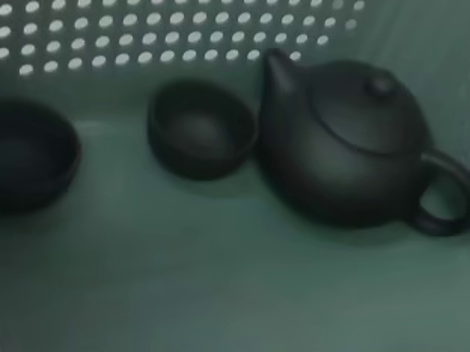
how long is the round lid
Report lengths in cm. 5.4 centimetres
